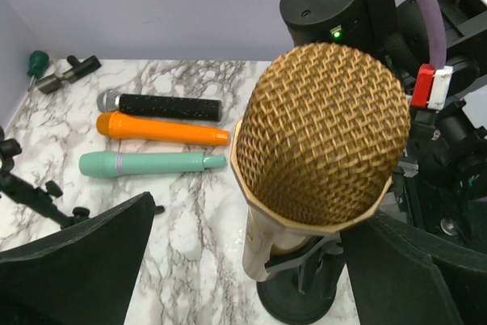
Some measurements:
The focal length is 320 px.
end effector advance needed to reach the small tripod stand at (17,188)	106 millimetres
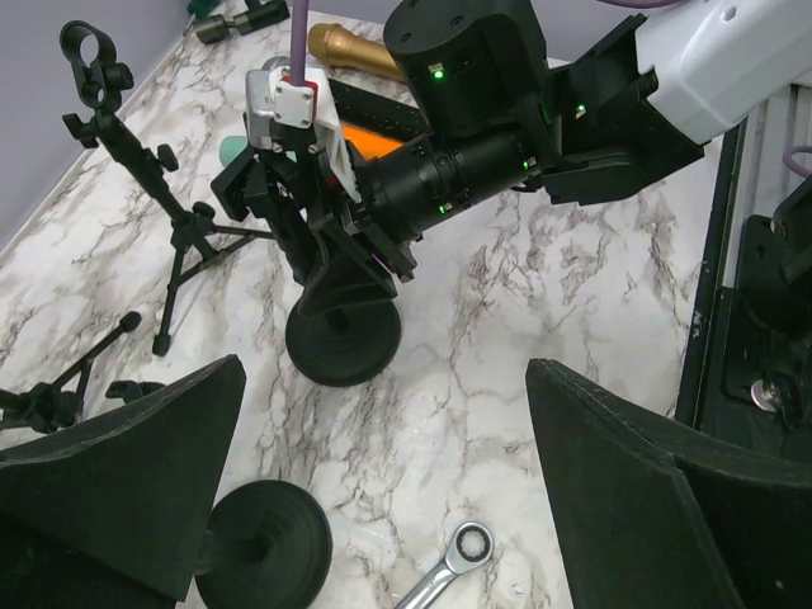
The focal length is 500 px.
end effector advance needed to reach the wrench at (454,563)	13 millimetres
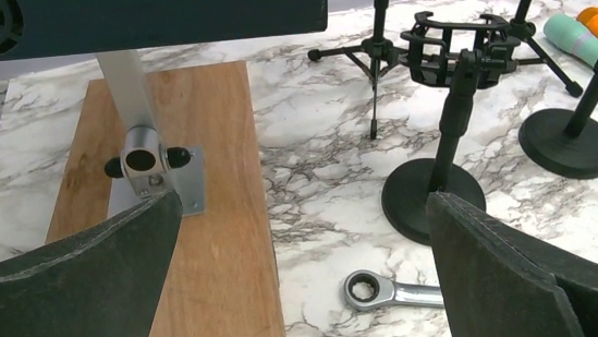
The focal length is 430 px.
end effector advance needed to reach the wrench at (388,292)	67 millimetres
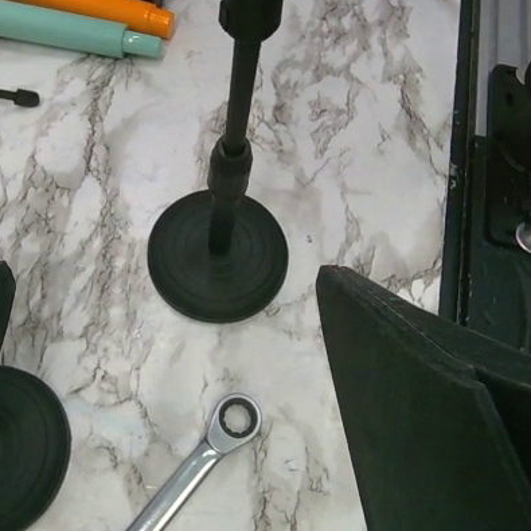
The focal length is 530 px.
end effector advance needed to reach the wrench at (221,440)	27 millimetres
